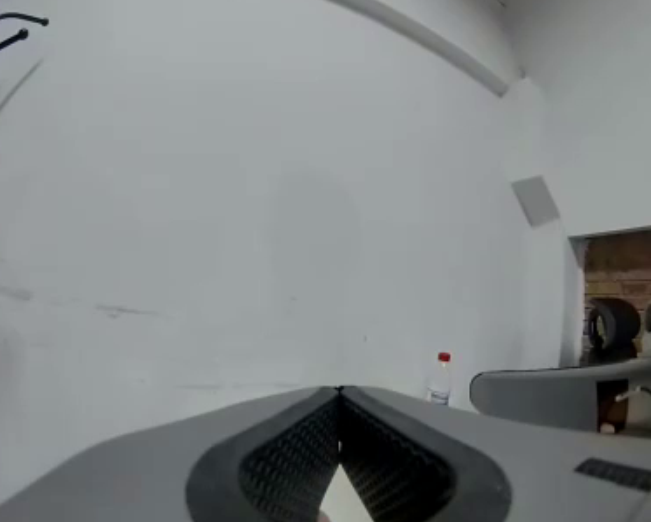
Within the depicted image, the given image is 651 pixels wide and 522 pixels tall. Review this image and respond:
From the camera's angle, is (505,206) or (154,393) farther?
(505,206)

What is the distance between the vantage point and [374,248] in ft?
2.379

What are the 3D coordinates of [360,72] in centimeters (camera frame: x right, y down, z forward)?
(11.1, -62.7, 75.2)

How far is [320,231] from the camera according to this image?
67.3 cm

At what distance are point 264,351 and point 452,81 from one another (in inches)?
49.31

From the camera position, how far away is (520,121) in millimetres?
967

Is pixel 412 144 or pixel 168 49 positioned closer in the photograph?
pixel 168 49

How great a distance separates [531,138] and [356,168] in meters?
0.902

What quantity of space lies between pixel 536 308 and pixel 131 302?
1459mm

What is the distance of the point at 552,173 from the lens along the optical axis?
2.979ft

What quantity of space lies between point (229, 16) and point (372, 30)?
527 millimetres

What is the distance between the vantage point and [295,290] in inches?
25.28

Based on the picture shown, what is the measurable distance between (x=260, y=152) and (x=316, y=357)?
1.764 feet

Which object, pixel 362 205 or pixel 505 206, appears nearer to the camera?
pixel 362 205

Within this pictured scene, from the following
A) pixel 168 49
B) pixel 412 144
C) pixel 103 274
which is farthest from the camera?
pixel 412 144

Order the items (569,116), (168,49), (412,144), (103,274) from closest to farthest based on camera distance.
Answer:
(103,274), (168,49), (412,144), (569,116)

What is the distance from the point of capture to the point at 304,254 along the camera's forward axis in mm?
655

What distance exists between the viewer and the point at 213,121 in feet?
1.934

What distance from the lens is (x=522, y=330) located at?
3.188ft

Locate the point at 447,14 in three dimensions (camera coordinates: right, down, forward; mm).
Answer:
(570, -1175, 889)

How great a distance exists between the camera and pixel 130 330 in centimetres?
50.4

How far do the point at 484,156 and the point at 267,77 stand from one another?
888 mm

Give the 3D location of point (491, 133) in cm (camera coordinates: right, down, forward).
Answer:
(74.5, -57.5, 98.6)
